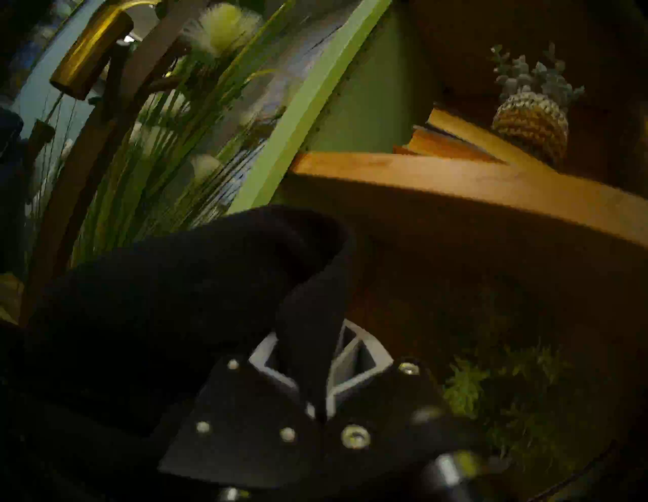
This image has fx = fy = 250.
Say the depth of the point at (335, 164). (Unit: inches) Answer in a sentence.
From where the picture was taken, the point at (335, 164) is about 9.6 inches away.
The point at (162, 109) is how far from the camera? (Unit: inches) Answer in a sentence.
From the lens, the point at (162, 109) is about 18.8 inches away.
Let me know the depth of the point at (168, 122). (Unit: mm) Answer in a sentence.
Seen from the camera, the point at (168, 122) lies at a depth of 484 millimeters.
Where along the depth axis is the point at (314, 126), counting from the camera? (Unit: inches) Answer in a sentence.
Seen from the camera, the point at (314, 126) lies at a depth of 12.8 inches.
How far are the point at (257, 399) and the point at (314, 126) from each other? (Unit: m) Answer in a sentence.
Taking depth into account, the point at (257, 399) and the point at (314, 126) are 0.334 meters apart.
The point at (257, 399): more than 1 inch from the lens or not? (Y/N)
Y
